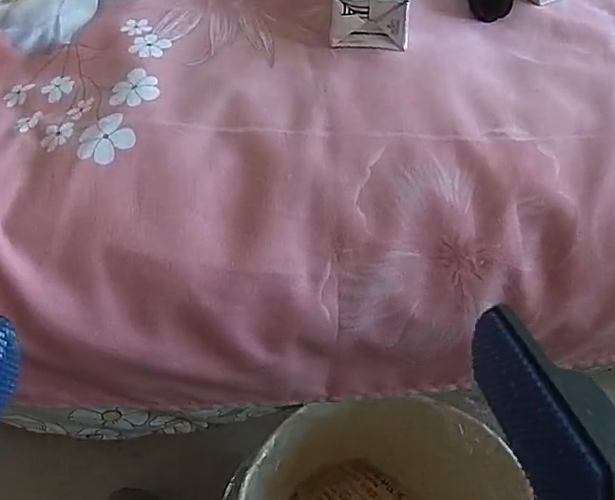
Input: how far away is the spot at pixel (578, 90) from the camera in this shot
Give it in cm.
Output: 33.7 cm
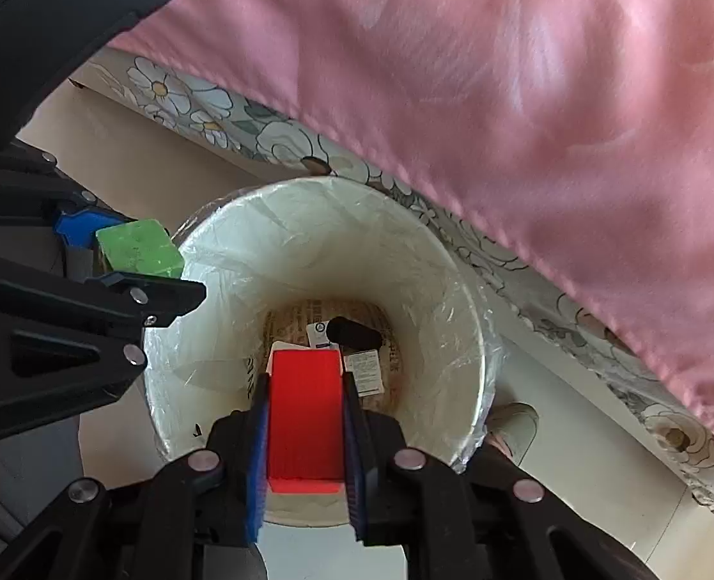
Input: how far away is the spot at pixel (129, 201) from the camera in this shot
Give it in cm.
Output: 58.9 cm
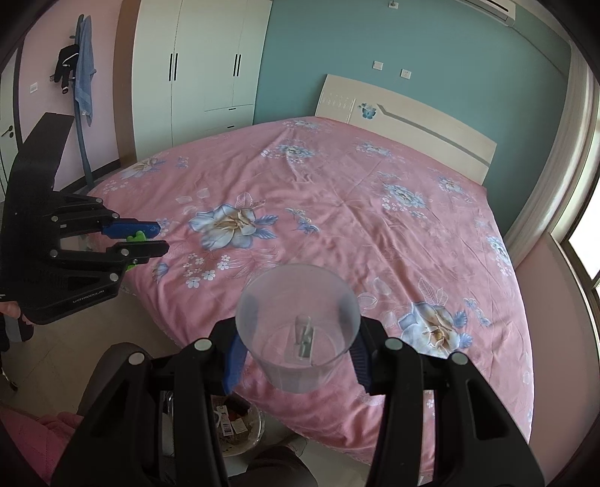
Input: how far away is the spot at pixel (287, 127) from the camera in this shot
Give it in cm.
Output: 155.3 cm
